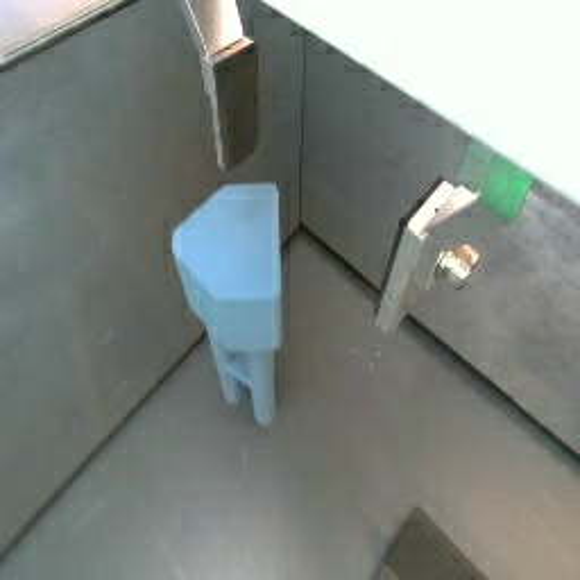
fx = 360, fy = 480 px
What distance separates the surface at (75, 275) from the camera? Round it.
11 in
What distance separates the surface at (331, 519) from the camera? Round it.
11 in
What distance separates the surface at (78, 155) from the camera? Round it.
11 in
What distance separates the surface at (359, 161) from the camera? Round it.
14 in
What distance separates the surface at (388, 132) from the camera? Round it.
14 in
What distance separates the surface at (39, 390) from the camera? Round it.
10 in
